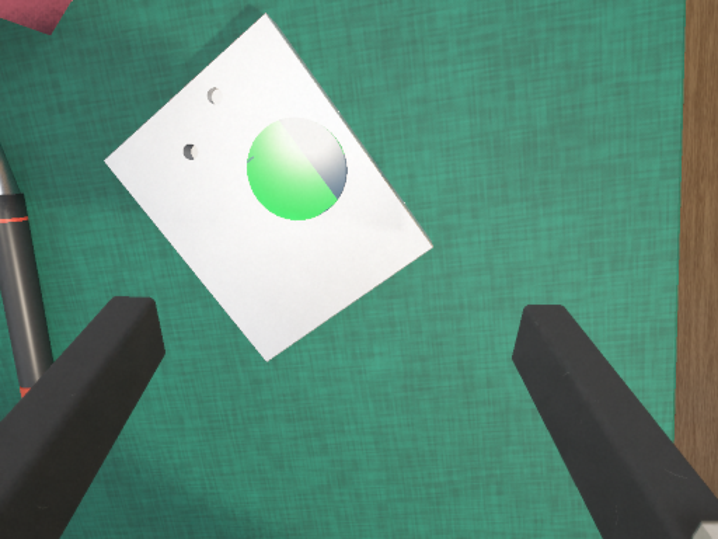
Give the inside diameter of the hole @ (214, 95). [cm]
Around 0.7 centimetres
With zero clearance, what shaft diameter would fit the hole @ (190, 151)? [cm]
Around 0.7 centimetres
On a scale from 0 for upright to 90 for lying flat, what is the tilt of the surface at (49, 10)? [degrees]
Around 0°
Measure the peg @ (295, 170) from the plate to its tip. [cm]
Around 0.6 centimetres
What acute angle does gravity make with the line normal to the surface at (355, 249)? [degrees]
Around 0°
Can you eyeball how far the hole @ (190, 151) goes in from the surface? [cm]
Around 0.8 centimetres
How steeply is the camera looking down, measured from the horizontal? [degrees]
Around 75°
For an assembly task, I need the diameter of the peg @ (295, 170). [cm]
Around 4.0 centimetres
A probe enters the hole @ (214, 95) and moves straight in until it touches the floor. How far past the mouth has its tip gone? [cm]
Around 0.5 centimetres
